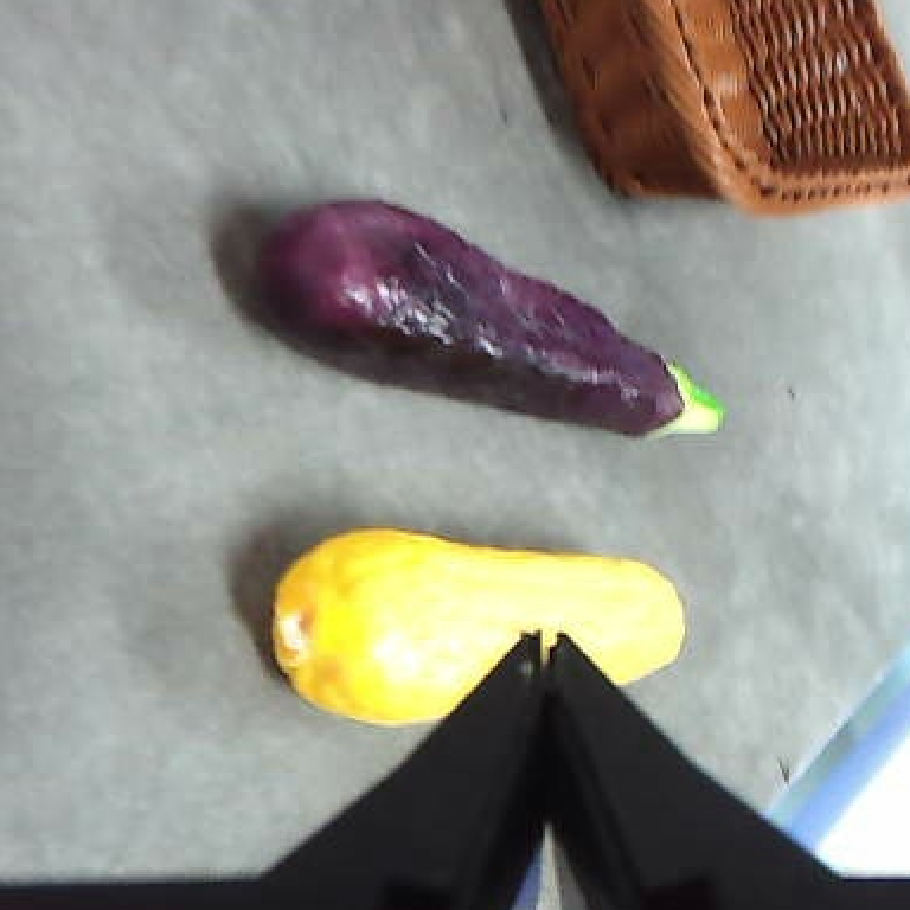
hand lateral shift for the basket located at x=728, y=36: Right 3.2 inches.
TCP to the corn along tool axis: 4.0 inches.
measured depth of the basket: 18.8 inches.
the corn horizontal side vs hand: Left.
